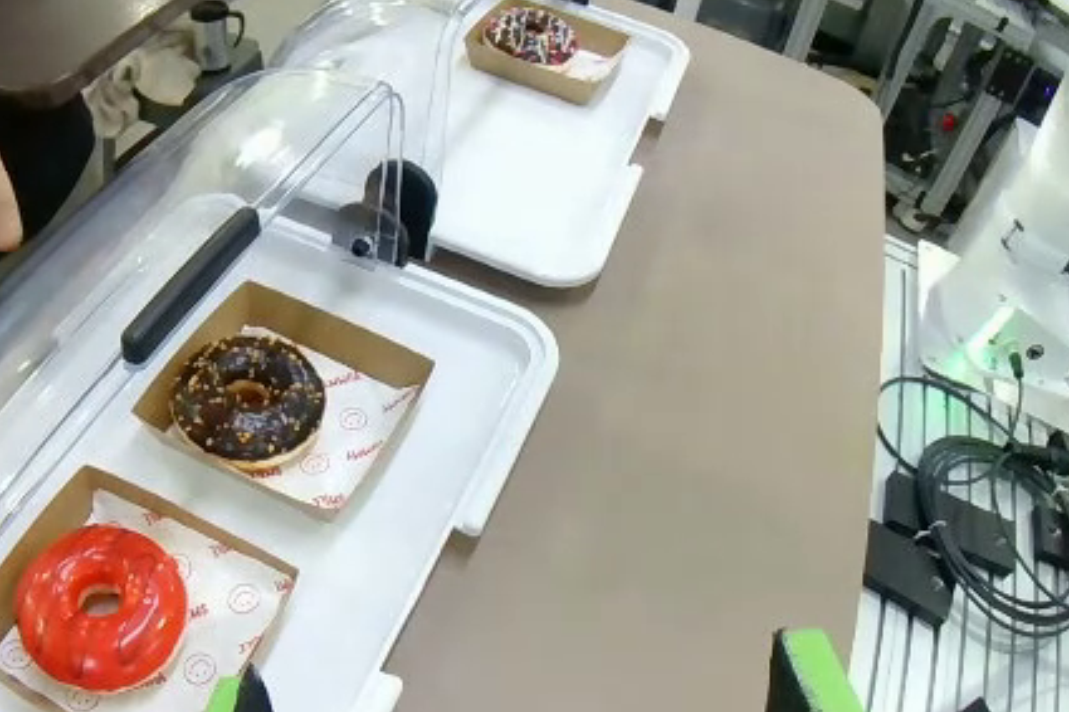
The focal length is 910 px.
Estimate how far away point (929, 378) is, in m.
0.889
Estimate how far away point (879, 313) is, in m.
0.724
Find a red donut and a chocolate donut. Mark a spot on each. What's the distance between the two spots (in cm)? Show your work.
Red donut: pixel (114, 650), depth ~ 42.0 cm
Chocolate donut: pixel (247, 393), depth ~ 53.7 cm
Difference across the image ~ 13.6 cm
Depth difference = 53.7 - 42.0 = 11.7 cm
Distance = sqrt(difference across the image**2 + depth difference**2) = sqrt(13.6**2 + 11.7**2) = 17.9 cm
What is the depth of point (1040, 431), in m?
0.860
